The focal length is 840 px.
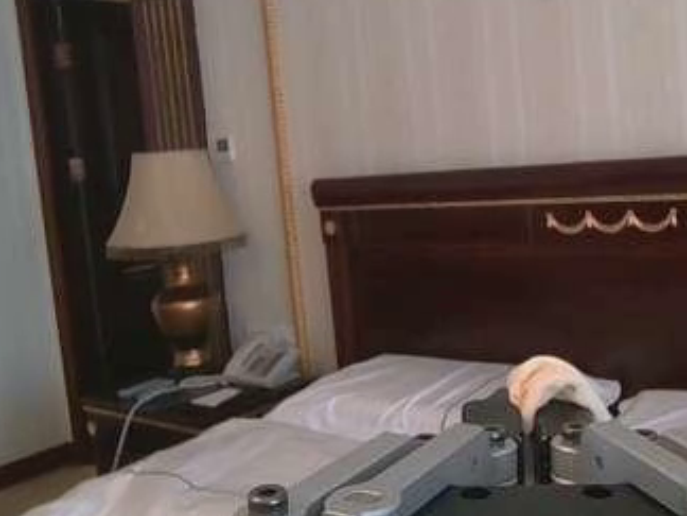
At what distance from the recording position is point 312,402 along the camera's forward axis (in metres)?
2.157

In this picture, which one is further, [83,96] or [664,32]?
[83,96]

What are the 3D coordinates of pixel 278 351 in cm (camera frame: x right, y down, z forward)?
(-18.8, 28.3, 262.5)

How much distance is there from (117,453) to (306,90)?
3.917ft

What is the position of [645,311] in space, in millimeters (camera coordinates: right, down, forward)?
(716, 128, 1914)

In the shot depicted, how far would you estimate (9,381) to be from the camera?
372.4 cm

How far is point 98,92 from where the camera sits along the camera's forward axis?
12.303 feet

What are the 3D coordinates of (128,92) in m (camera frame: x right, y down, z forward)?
(-0.923, -0.724, 3.794)

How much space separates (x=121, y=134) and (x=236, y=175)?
1116 mm

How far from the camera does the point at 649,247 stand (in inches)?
74.01

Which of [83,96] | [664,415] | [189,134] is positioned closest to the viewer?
[664,415]

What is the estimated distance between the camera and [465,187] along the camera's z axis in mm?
2195

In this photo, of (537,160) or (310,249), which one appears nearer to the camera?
(537,160)

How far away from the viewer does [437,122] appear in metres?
2.289

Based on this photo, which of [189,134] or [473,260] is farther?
[189,134]

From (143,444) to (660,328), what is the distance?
1.462 m

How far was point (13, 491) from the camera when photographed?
3639mm

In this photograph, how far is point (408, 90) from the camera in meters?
2.342

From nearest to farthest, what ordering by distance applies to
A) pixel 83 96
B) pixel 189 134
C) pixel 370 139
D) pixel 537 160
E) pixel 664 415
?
pixel 664 415 → pixel 537 160 → pixel 370 139 → pixel 189 134 → pixel 83 96

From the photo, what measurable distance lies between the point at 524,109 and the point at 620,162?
31.6 centimetres

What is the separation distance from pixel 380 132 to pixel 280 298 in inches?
27.78

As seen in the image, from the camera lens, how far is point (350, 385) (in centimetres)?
218.2

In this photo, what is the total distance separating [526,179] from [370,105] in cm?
59.2
